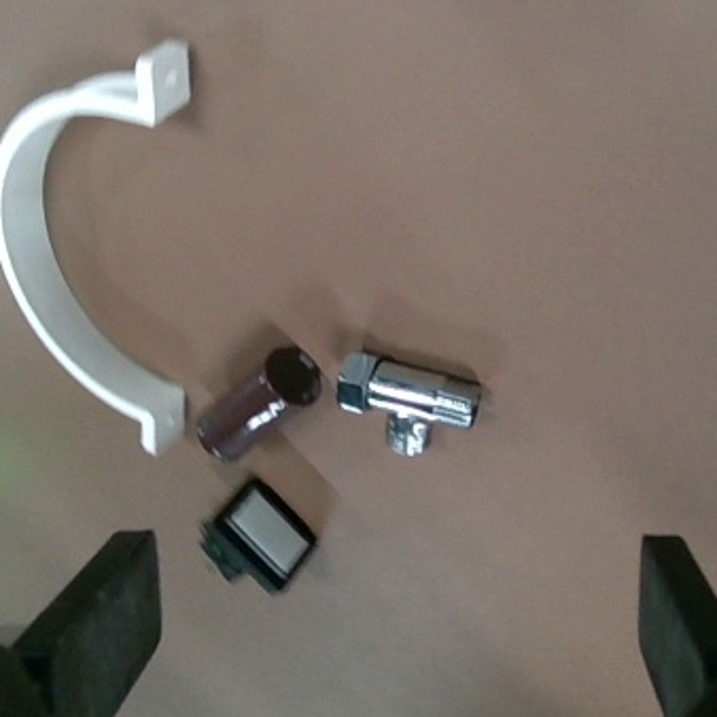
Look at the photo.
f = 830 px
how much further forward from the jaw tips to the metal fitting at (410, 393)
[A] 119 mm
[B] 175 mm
B
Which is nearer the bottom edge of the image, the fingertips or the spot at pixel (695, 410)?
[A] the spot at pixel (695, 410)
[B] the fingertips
B
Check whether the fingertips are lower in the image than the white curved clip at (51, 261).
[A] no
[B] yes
B
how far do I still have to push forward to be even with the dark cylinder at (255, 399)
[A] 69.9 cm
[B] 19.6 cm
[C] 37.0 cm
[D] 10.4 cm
B
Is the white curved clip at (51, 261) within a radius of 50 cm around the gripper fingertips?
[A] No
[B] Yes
B
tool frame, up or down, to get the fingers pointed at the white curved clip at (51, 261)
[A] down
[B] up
B
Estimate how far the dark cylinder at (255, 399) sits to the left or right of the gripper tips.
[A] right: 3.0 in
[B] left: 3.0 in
B
